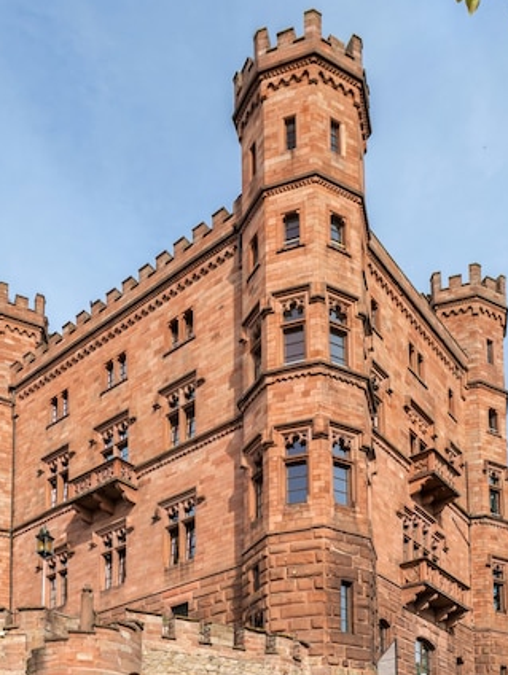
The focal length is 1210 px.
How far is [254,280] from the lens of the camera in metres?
38.2

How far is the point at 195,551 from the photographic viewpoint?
1514 inches

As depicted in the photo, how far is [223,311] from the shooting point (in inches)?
1592

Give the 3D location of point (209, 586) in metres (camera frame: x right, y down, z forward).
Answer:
(-1.38, 7.72, 37.19)

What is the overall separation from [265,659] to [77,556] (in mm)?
15446

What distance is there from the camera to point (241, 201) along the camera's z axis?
1606 inches

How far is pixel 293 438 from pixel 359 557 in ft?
12.7

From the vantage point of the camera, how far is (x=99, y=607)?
42496 mm

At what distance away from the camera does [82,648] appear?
91.1 ft

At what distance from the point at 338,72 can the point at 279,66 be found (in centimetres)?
192

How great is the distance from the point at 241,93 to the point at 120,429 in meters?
13.0

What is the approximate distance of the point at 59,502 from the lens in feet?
154

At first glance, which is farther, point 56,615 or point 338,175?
point 338,175

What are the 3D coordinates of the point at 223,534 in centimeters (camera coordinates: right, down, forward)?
(-94, 609, 3725)

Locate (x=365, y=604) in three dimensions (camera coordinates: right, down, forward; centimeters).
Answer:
(308, 736, 3312)

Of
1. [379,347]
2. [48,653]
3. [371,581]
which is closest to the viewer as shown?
[48,653]

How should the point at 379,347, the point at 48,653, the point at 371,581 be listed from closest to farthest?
1. the point at 48,653
2. the point at 371,581
3. the point at 379,347

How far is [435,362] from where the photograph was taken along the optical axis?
161ft

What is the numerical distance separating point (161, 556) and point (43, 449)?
35.1 feet

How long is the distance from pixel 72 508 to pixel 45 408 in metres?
5.95

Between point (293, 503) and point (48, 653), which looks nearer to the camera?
point (48, 653)

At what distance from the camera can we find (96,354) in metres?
47.3

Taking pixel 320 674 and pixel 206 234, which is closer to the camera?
pixel 320 674
